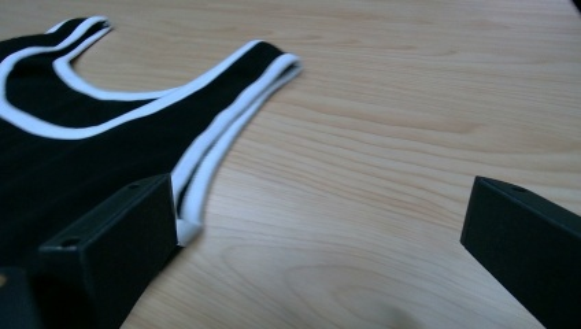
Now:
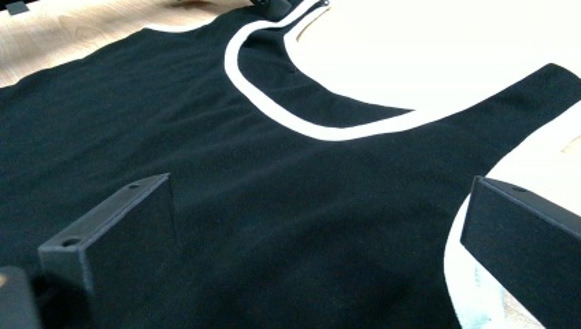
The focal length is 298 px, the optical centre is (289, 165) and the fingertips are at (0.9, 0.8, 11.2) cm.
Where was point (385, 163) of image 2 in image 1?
[131, 142]
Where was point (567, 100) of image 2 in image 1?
[269, 65]
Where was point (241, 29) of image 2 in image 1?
[5, 60]
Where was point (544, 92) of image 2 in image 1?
[257, 62]
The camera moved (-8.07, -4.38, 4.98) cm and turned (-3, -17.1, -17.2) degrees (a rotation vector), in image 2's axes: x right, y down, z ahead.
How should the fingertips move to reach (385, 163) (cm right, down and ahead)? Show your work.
In image 1: (131, 142)
Lens distortion: small
Corrected for the turn = (131, 142) rotated by (3, 17.1, 17.2) degrees = (244, 100)
Shift in x = 244 - 385 = -141 px
Pixels from centre = 244 - 289 = -45 px
Depth = (focal length · move right - pixels from centre · move ahead) / shift = (298 · (-8.07) - (-45) · 4.98) / (-141) = (-2404.86 - (-224.1)) / (-141) = -2180.76 / (-141) = 15.5 cm
Right of the camera = (x - centre x) · depth / focal length = (385 - 289) · 15.5 / 298 = 5.0 cm
Down from the camera = (y - centre y) · depth / focal length = (163 - 165) · 15.5 / 298 = -0.1 cm
From the fingertips = (right, down, depth) - fingertips = (5.0, -0.1, 15.5) - (0.9, 0.8, 11.2) = (4.1, -0.9, 4.3) cm
Would closing now pinch that exact spot? no
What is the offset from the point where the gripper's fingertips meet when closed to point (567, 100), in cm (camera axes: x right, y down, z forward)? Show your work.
In image 1: (269, 65)
Lens distortion: small
Corrected for the turn = (269, 65) rotated by (3, 17.1, 17.2) degrees = (394, 55)
Shift in x = 394 - 567 = -173 px
Pixels from centre = 394 - 289 = 105 px
Depth = (focal length · move right - pixels from centre · move ahead) / shift = (298 · (-8.07) - 105 · 4.98) / (-173) = (-2404.86 - 522.9) / (-173) = -2927.76 / (-173) = 16.9 cm
Right of the camera = (x - centre x) · depth / focal length = (567 - 289) · 16.9 / 298 = 15.8 cm
Down from the camera = (y - centre y) · depth / focal length = (100 - 165) · 16.9 / 298 = -3.7 cm
From the fingertips = (right, down, depth) - fingertips = (15.8, -3.7, 16.9) - (0.9, 0.8, 11.2) = (14.9, -4.5, 5.7) cm
Would closing now pinch that exact spot? no
